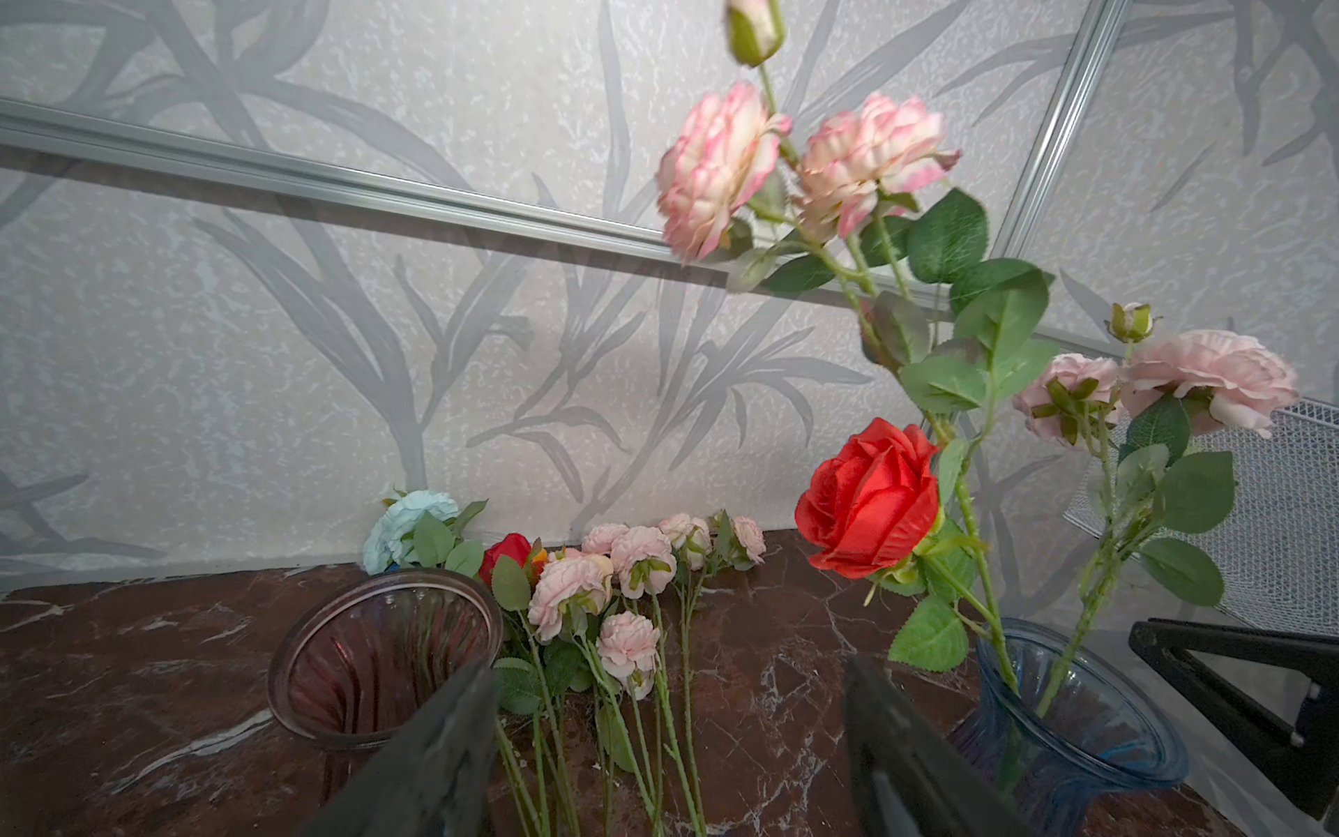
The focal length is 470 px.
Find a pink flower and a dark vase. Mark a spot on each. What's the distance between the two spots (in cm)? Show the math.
Pink flower: pixel (1211, 364), depth ≈ 28.6 cm
Dark vase: pixel (365, 658), depth ≈ 25.5 cm
Difference in the image plane ≈ 52.0 cm
Depth difference = 28.6 - 25.5 = 3.1 cm
Straight-line distance = √(difference in the image plane² + depth difference²) = √(52.0² + 3.1²) = 52.1 cm
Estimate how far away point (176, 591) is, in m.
0.472
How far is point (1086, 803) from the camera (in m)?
0.264
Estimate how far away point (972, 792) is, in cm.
6.1
